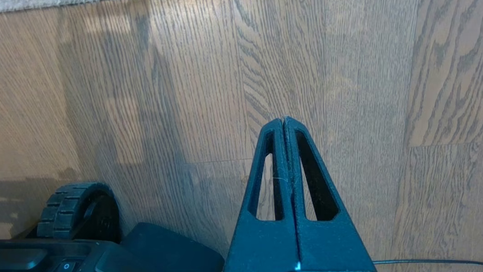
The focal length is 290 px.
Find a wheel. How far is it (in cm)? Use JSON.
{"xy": [79, 216], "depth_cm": 45.3}
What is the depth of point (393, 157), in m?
0.490
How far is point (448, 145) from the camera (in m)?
0.477
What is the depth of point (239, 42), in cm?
42.9
